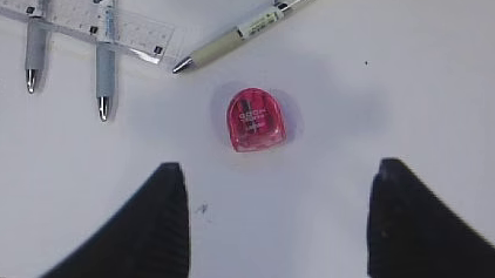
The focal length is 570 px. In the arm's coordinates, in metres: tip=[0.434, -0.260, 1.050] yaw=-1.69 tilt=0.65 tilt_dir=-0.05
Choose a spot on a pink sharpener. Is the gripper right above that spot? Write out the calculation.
Pink sharpener: at (255, 120)
Going straight down, the gripper lands at: (290, 183)
Gap right in the image: about -0.023 m
Gap up in the image: about 0.042 m
Image right, in the arm's axes = (cos(yaw), sin(yaw)) = (cos(-1.69), sin(-1.69)) = (-0.119, -0.993)
Image up, in the arm's axes = (-sin(yaw), cos(yaw)) = (0.993, -0.119)
Move = gap right * image right + gap up * image up = -0.023 * (-0.119, -0.993) + 0.042 * (0.993, -0.119) = (0.044, 0.018) m
Target = tip + move = (0.434, -0.260) + (0.044, 0.018) = (0.478, -0.242) m
Length of the move = sqrt(0.044^2 + 0.018^2) = 0.048 m
Lined up (within 0.02 m)? 0.048 >= 0.02, so no
